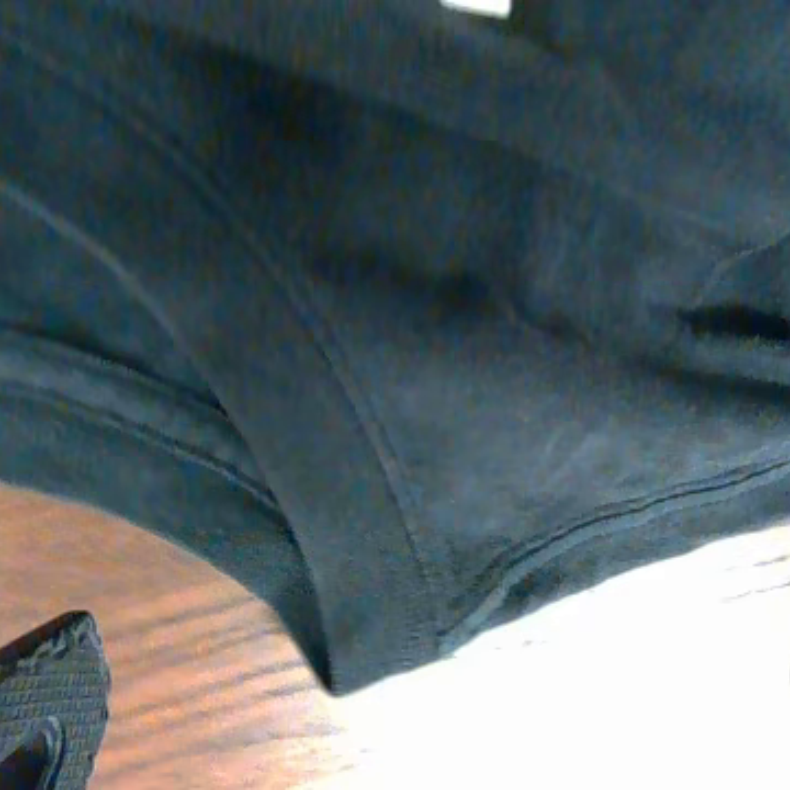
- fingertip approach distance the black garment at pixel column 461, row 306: 70 millimetres
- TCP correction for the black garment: 2 millimetres to the right, then 24 millimetres up
